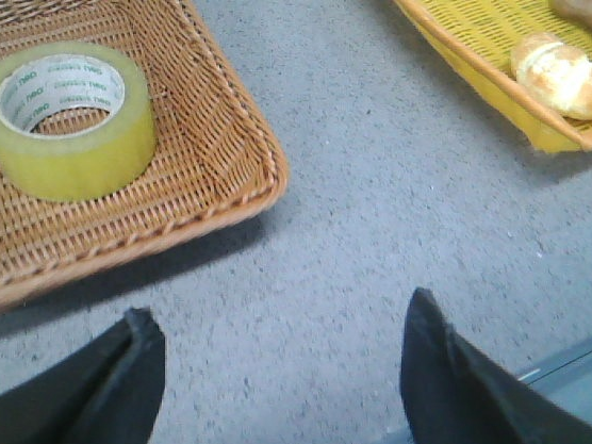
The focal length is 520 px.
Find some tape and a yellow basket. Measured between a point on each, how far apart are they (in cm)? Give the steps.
Tape: at (43, 80), depth ≈ 37.4 cm
Yellow basket: at (473, 32), depth ≈ 51.6 cm
Difference across the image ≈ 36.4 cm
Depth difference = 51.6 - 37.4 = 14.2 cm
Total distance = √(difference across the image² + depth difference²) = √(36.4² + 14.2²) = 39.1 cm
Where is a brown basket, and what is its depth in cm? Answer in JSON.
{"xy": [217, 170], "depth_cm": 38.0}
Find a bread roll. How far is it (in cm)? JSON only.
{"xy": [556, 71], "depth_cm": 41.2}
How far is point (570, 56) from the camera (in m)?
0.412
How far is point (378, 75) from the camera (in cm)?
48.2
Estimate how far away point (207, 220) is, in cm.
30.2
